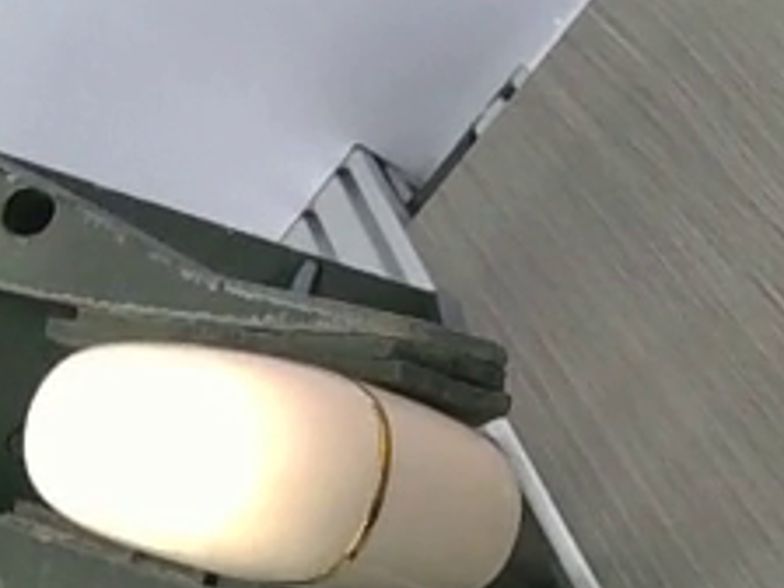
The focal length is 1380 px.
Roughly how long would you say the case is?
[1] 36mm
[2] 116mm
[3] 79mm
[4] 54mm
-> [4] 54mm
I need the width of the case.
[1] 23mm
[2] 40mm
-> [1] 23mm
Tell me the distance from the camera to the case.
[1] 134mm
[2] 71mm
[3] 38mm
-> [1] 134mm
